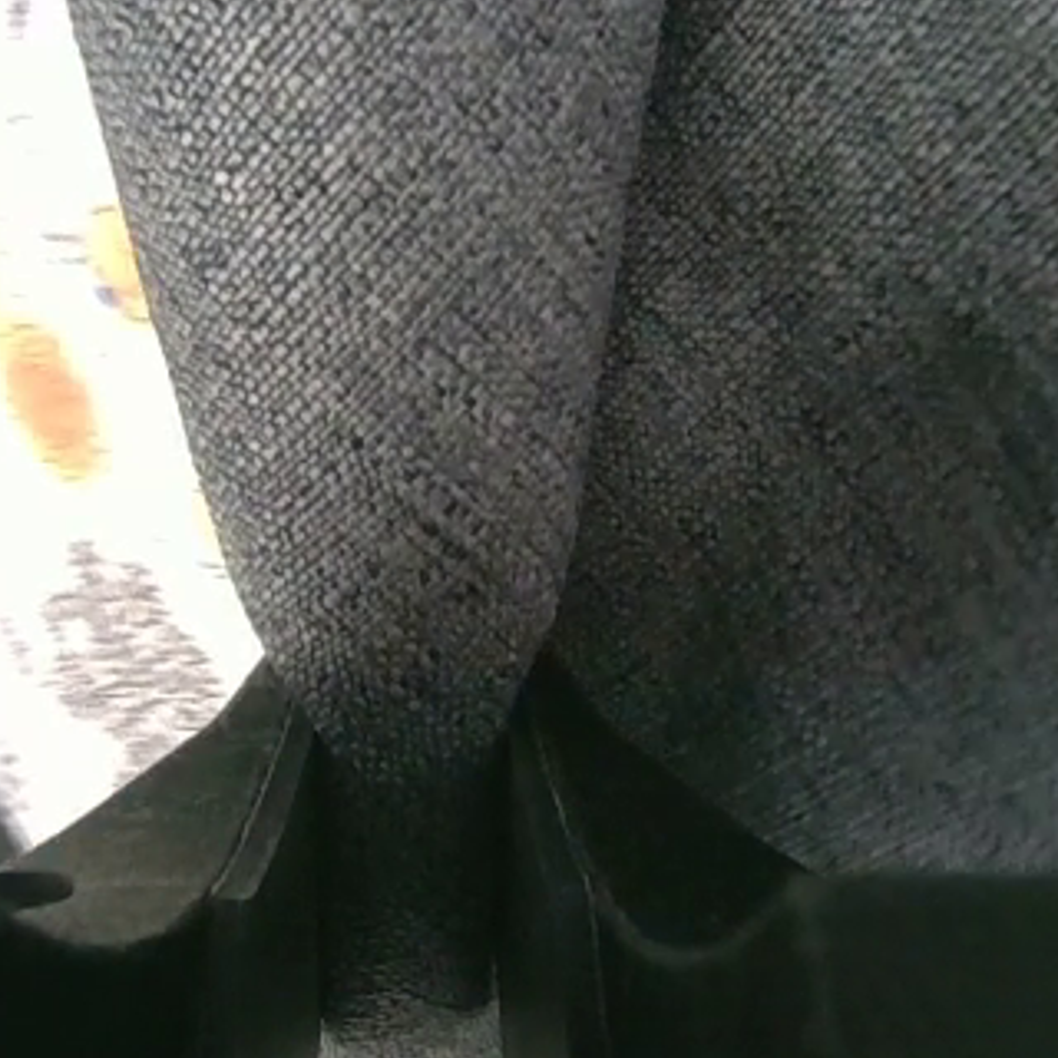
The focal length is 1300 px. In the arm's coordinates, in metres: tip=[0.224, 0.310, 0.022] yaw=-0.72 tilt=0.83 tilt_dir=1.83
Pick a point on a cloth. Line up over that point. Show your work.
Cloth: pixel (808, 180)
Spot straight below the gripper: (463, 618)
Gap right in the image ≈ 0.040 m
Gap up in the image ≈ 0.059 m
Image right, in the arm's axes = (cos(yaw), sin(yaw)) = (cos(-0.72), sin(-0.72)) = (0.752, -0.659)
Image up, in the arm's axes = (-sin(yaw), cos(yaw)) = (0.659, 0.752)
Move = gap right · image right + gap up · image up = 0.040 · (0.752, -0.659) + 0.059 · (0.659, 0.752) = (0.069, 0.018) m
Target = tip + move = (0.224, 0.310) + (0.069, 0.018) = (0.293, 0.328) m
Length of the move = √(0.069² + 0.018²) = 0.071 m
Lined up before the move (within 0.02 m)? 0.071 ≥ 0.02, so no
